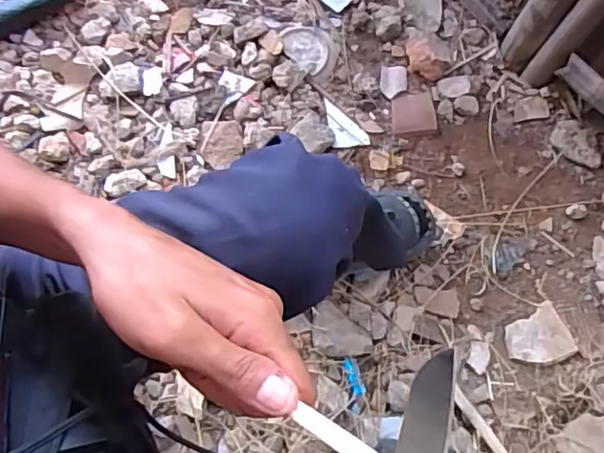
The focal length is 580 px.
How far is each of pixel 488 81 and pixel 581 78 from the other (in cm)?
19.1

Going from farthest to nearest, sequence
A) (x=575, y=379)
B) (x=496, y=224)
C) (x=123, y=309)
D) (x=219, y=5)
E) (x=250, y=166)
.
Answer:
(x=219, y=5), (x=496, y=224), (x=575, y=379), (x=250, y=166), (x=123, y=309)

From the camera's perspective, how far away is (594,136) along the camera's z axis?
1149 millimetres

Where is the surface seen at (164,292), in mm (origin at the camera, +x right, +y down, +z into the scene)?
(-65, 31, 274)

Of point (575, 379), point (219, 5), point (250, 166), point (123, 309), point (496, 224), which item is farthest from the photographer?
point (219, 5)

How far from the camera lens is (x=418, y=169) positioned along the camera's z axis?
1112 millimetres

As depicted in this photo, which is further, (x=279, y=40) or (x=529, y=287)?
(x=279, y=40)

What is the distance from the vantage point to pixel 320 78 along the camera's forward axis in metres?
1.148

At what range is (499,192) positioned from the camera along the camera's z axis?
3.647 ft

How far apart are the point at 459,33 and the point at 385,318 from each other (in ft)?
2.079

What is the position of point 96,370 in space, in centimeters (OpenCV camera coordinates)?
(-14.9, 10.4, 42.4)

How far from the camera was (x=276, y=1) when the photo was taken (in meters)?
1.205

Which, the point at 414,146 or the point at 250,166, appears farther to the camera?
the point at 414,146

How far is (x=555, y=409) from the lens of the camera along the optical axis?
0.973 meters

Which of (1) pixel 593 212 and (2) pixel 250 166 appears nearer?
(2) pixel 250 166

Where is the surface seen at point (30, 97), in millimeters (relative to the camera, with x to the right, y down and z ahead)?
(-517, -246, 1110)

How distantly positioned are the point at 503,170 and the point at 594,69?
0.786 ft

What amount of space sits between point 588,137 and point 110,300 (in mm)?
1103

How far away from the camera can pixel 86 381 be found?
421mm

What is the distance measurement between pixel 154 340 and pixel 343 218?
0.222 metres

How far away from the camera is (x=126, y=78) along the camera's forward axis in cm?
111.1

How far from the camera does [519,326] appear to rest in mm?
1008

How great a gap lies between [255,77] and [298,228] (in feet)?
2.491
